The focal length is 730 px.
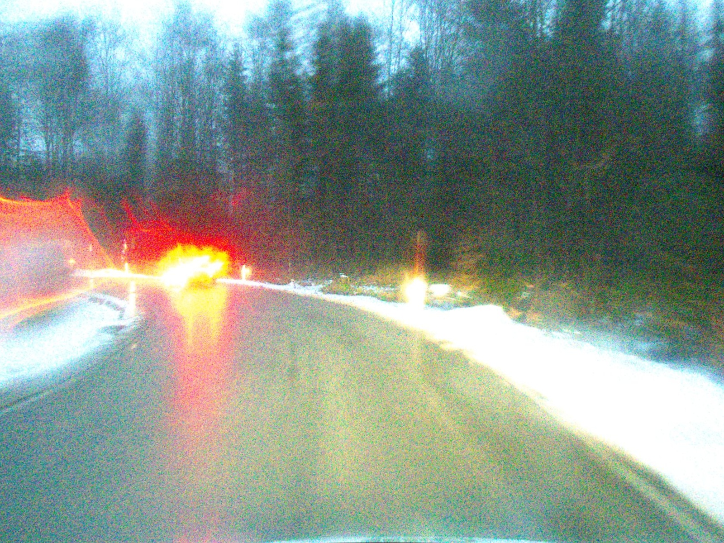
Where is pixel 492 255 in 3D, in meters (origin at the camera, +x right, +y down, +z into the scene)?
(5.05, -0.58, 28.08)

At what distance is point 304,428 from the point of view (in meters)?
6.72

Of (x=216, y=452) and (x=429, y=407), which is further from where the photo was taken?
(x=429, y=407)

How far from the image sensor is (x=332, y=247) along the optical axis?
2191 inches

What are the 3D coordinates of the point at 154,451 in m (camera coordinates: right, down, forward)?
(-1.69, 1.39, 5.99)

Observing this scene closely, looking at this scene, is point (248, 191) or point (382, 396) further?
point (248, 191)

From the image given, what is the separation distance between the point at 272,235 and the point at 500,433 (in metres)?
49.1

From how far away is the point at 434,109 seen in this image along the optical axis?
3010cm

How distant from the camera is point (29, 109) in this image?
33309mm

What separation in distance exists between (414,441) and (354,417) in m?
1.03

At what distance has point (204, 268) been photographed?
36.1 m

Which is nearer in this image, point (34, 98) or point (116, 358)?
point (116, 358)

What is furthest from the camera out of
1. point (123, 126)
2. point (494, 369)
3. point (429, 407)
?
point (123, 126)

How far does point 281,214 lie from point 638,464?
175ft

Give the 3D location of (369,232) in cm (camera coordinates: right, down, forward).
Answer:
(65, -337, 6584)

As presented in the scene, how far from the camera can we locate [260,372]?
1004 cm

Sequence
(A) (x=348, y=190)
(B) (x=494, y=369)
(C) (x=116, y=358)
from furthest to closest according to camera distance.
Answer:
(A) (x=348, y=190)
(C) (x=116, y=358)
(B) (x=494, y=369)

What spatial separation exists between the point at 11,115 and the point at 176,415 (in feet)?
86.2

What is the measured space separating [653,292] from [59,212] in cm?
5934

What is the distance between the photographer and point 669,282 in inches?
739

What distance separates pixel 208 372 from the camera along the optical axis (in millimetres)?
10212

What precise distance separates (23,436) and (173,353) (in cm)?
569

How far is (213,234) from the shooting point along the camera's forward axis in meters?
77.6
